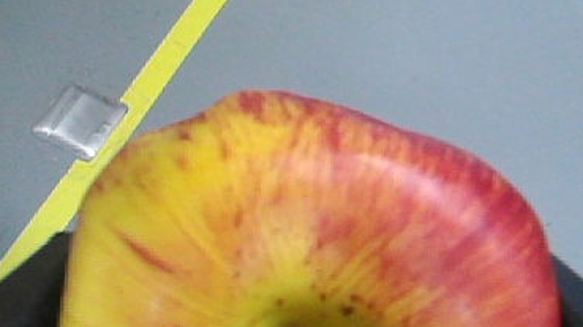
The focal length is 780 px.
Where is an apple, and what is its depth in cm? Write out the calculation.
Pixel: (312, 302)
Endpoints: (63, 296), (556, 296)
Span in the image = 556 - 63 = 493 px
Actual span ≈ 6.4 cm
Depth = focal length · actual span / span in the image = 780 · 6.4 / 493 = 10.1 cm
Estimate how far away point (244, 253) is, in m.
0.10
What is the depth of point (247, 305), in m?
0.10
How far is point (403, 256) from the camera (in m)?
0.10
